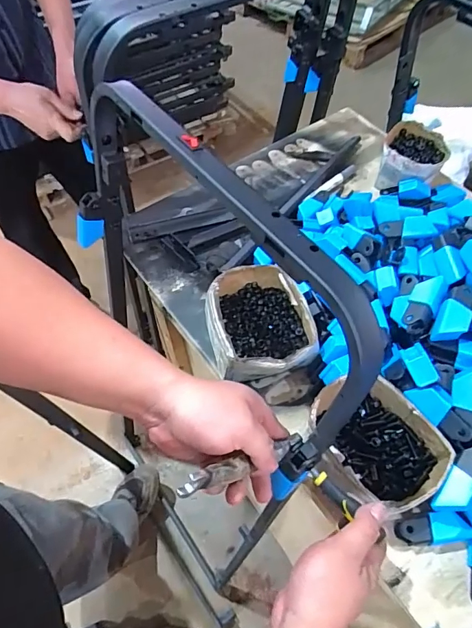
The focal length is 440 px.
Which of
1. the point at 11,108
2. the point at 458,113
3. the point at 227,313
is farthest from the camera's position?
the point at 458,113

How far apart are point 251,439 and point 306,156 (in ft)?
2.405

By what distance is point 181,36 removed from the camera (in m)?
1.795

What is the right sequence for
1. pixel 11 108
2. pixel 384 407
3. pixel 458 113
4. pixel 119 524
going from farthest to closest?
pixel 458 113 > pixel 119 524 > pixel 11 108 > pixel 384 407

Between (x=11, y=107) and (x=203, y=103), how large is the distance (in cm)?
155.6

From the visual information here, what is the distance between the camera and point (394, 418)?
1.931 feet

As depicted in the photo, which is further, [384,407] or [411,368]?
[384,407]

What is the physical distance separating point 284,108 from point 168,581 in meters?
1.278

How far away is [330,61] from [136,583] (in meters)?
1.352

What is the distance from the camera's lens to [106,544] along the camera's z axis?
0.977m

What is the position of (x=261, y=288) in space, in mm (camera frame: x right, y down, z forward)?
(41, -41, 702)

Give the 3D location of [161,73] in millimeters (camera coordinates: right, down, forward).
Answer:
(-311, -1011, 1850)

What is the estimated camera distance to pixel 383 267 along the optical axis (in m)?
0.662

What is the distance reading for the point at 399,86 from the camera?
0.879 meters

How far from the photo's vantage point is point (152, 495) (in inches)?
47.12

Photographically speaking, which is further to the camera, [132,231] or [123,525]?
[123,525]

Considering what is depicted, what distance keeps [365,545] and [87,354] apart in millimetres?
290

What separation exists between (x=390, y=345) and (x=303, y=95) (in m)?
0.690

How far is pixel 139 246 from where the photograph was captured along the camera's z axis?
2.600 feet

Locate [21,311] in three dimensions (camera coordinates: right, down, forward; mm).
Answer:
(-156, -1, 320)

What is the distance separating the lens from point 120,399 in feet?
1.169

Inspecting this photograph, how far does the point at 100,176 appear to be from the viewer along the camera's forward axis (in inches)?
25.40

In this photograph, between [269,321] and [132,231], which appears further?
[132,231]
